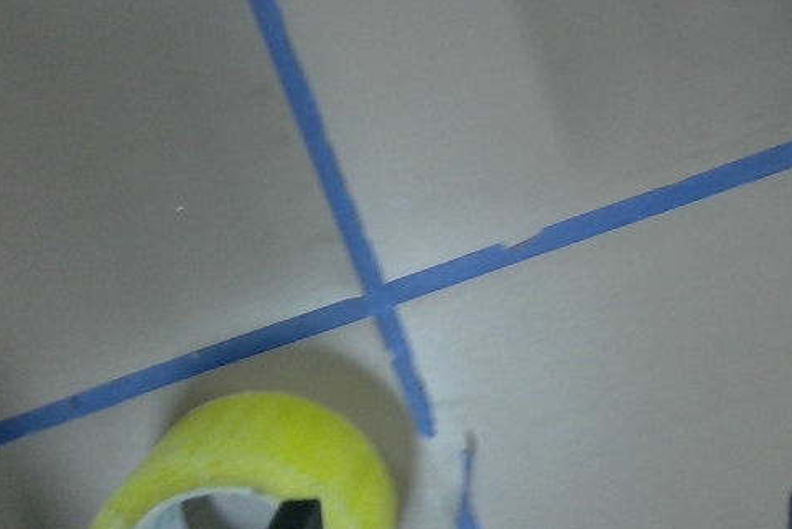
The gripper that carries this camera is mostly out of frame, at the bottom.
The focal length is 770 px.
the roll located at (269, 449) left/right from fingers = left 9 cm
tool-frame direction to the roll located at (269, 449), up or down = down
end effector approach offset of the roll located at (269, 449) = 10 cm
